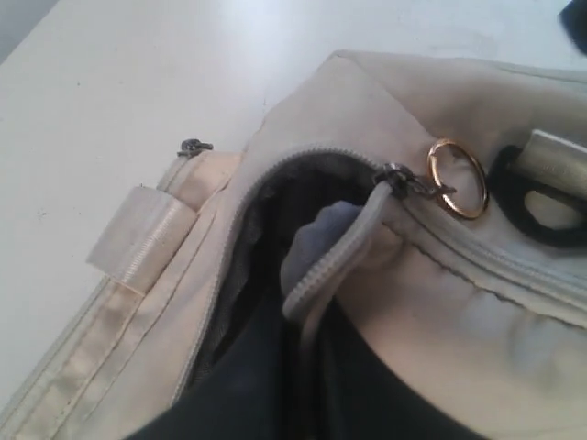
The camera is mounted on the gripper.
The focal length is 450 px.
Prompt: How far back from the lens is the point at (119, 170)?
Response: 39.0 cm.

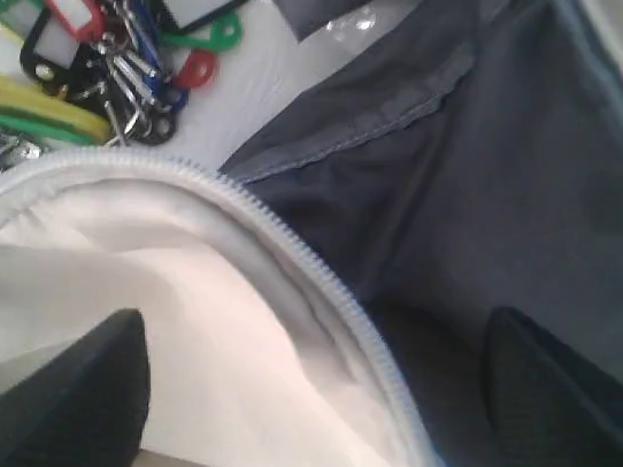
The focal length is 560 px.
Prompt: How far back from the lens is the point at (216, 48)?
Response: 23.9 cm.

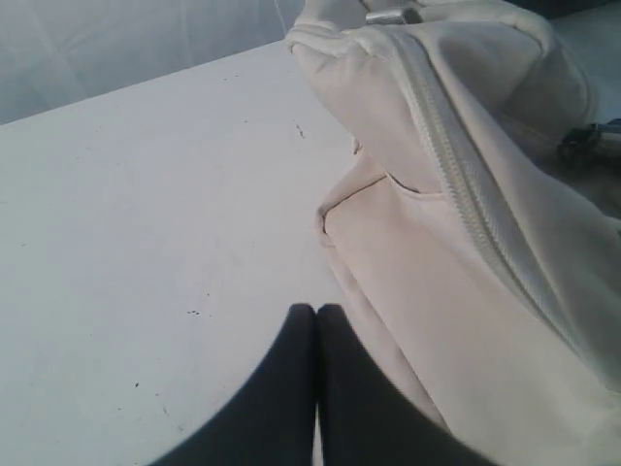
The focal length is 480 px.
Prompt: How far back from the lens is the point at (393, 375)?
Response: 25.5 cm.

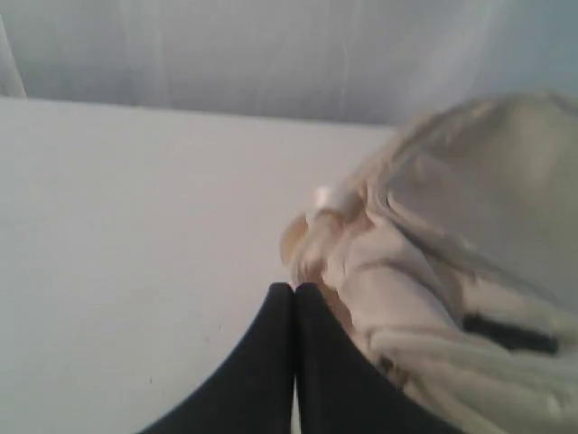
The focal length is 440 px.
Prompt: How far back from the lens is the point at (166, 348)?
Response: 38.1 cm.

